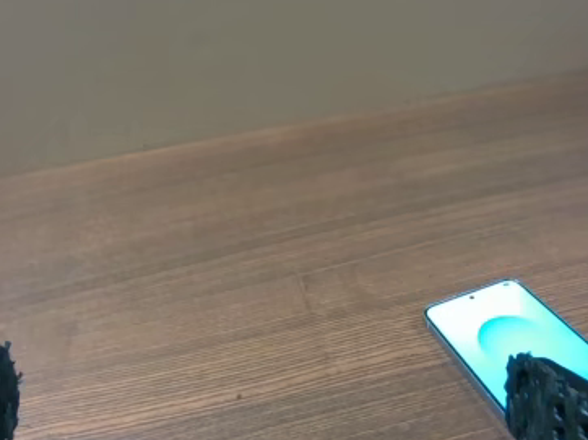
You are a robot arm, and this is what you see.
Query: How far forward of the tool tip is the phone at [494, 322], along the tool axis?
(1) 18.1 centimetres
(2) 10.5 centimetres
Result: (1)
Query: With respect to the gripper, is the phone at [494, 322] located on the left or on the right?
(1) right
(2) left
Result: (1)
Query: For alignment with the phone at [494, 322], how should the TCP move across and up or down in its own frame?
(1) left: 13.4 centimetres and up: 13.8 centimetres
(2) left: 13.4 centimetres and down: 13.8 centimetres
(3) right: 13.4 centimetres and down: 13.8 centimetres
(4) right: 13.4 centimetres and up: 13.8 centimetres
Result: (3)
